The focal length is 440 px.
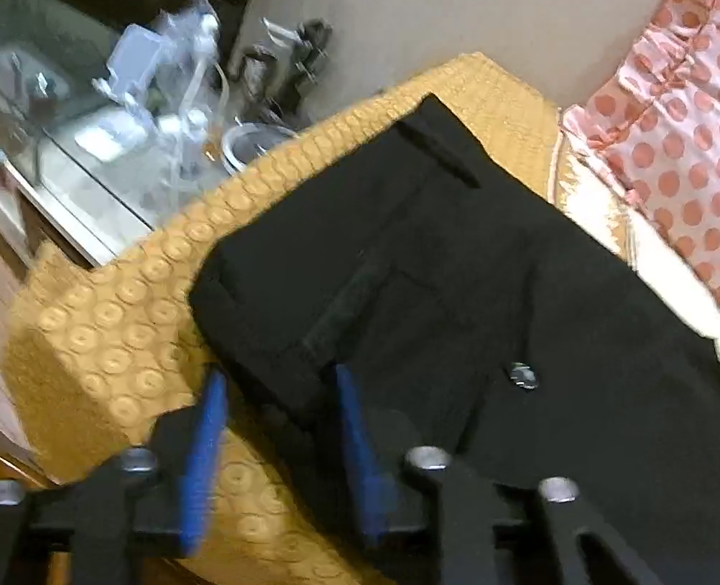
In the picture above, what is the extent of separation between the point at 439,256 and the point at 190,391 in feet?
0.349

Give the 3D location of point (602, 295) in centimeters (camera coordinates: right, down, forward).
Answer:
(13.3, 0.3, 21.6)

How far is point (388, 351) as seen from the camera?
14.0 centimetres

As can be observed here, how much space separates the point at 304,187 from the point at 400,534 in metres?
0.138

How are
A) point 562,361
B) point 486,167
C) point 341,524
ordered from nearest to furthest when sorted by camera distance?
point 341,524 → point 562,361 → point 486,167

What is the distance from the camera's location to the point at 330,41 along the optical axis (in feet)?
2.017

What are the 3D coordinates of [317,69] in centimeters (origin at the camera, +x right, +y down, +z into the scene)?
(-5.6, -34.7, 62.7)

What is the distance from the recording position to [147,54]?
44.3 cm

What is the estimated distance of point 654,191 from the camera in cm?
41.5

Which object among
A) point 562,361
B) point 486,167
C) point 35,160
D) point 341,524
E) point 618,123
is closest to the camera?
point 341,524

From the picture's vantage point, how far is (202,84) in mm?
500

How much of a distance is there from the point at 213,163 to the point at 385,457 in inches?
20.77

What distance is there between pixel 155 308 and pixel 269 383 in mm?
49

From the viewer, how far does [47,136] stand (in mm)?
499

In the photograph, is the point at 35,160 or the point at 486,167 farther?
the point at 35,160

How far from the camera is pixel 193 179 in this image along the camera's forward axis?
20.75 inches

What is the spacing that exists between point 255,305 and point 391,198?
0.267 ft

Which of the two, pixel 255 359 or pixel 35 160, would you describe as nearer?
pixel 255 359

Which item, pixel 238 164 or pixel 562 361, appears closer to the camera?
pixel 562 361

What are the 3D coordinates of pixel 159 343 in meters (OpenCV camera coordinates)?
(-0.063, 0.017, 0.130)

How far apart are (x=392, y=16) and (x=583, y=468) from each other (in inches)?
24.27

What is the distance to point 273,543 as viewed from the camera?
11.3 centimetres

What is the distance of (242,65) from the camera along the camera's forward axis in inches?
22.30
